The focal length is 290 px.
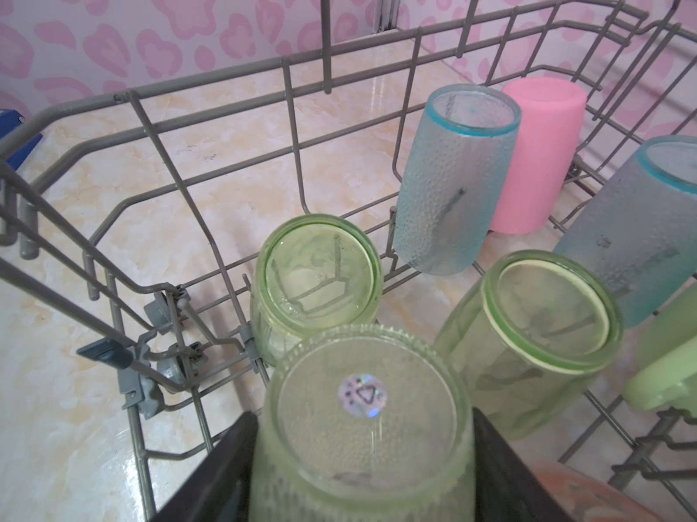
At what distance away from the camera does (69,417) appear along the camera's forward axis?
0.717ft

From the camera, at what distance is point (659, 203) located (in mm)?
165

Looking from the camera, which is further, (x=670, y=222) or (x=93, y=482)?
(x=93, y=482)

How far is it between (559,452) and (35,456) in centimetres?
37.5

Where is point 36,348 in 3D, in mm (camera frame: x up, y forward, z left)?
(-66, 242, 251)

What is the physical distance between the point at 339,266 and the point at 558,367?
11.0 centimetres

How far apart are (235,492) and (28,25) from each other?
592 mm

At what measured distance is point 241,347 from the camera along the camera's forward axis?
0.244m

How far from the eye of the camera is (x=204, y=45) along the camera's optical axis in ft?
1.636

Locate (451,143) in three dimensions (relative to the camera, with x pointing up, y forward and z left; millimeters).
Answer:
(68, 180, -64)

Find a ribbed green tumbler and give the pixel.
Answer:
(362,456)

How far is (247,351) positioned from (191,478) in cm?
14.9

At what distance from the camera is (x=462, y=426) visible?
0.232 feet

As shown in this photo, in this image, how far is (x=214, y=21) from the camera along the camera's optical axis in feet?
1.591

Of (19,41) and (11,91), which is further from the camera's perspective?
(11,91)

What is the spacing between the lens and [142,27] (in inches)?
17.49

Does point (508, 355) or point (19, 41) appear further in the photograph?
point (19, 41)

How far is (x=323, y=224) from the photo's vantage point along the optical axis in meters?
0.154
